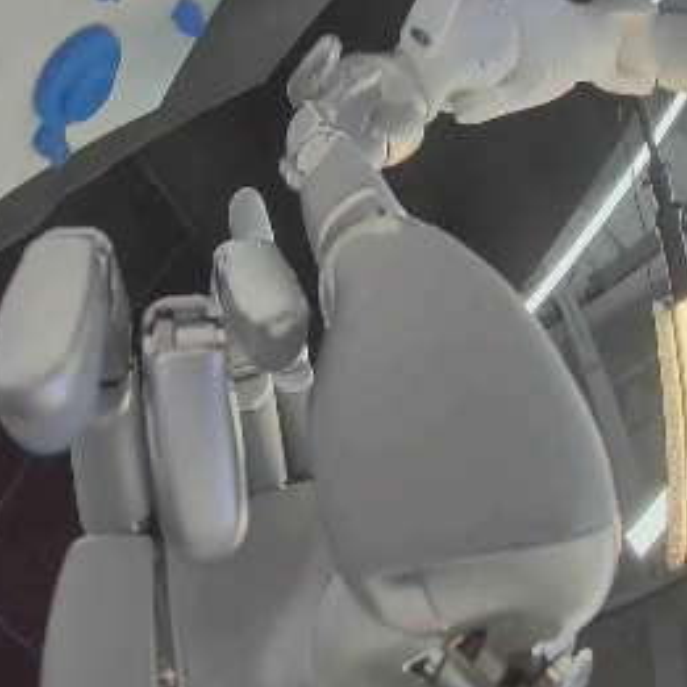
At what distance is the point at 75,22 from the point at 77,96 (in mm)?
35

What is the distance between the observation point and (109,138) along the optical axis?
0.867 ft

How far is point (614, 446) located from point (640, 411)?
70.0 centimetres

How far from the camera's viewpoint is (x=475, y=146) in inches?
39.29

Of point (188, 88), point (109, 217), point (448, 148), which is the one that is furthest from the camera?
point (448, 148)

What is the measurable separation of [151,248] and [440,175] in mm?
845

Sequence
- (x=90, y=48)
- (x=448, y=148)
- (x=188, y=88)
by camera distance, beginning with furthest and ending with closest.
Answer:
(x=448, y=148) > (x=188, y=88) > (x=90, y=48)

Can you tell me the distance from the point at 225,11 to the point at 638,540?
1.72 meters

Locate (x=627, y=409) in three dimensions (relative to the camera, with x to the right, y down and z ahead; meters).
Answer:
(2.247, 0.513, 2.307)

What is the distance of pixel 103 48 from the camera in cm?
14.5

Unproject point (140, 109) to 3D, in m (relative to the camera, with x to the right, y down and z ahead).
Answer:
(-0.201, -0.176, 0.280)

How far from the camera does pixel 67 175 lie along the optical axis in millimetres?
240

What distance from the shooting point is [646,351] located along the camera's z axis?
229.3cm

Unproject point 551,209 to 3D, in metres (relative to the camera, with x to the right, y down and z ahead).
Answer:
(0.796, -0.385, 1.168)

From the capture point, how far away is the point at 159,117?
0.34 metres

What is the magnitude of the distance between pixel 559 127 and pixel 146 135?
1291 millimetres

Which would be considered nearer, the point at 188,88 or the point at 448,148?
the point at 188,88

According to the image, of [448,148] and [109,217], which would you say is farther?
[448,148]

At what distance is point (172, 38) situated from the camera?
22.6 centimetres

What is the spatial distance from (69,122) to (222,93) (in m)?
0.39

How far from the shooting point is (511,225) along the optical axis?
1154 mm

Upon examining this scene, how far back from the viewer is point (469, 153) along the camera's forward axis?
100.7 centimetres
